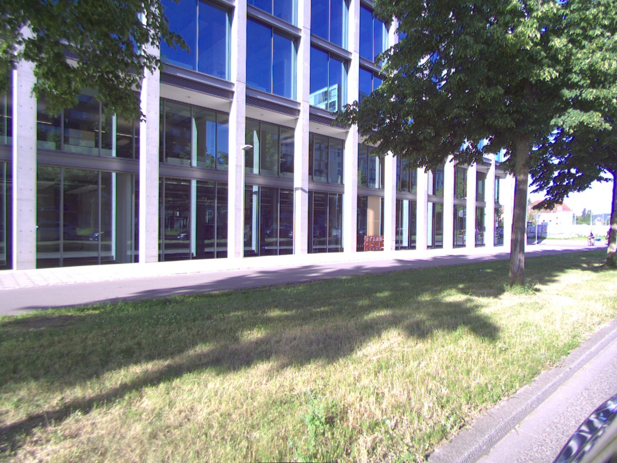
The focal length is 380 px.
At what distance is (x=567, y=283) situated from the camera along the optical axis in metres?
10.1

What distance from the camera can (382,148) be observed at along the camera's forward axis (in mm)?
9373

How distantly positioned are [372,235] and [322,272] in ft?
43.5

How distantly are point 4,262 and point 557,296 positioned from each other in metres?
17.3

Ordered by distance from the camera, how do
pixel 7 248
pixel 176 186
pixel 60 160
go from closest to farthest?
pixel 7 248, pixel 60 160, pixel 176 186

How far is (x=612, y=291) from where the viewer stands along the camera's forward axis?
8586 millimetres

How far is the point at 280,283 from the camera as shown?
9995 millimetres

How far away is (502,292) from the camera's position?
28.3ft

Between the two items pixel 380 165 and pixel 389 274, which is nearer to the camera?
pixel 389 274

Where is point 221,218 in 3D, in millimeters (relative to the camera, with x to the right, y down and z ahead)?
(-4079, -577, 17825)

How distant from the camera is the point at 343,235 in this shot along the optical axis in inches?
930

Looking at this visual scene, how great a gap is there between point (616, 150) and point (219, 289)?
16.9m

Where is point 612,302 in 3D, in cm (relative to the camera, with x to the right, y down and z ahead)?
(557, 126, 729)

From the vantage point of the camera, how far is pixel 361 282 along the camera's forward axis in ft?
33.0

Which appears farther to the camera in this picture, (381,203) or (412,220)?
(412,220)

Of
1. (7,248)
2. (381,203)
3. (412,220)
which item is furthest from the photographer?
(412,220)

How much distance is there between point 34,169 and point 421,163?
1137 centimetres

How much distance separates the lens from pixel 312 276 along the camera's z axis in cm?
1141

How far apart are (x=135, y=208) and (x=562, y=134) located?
18198mm

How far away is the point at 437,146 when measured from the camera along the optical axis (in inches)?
406

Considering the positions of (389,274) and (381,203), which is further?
(381,203)

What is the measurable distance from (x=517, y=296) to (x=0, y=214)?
15.2 m

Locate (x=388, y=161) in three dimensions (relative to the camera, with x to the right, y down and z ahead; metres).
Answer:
(4.94, -4.15, 23.80)
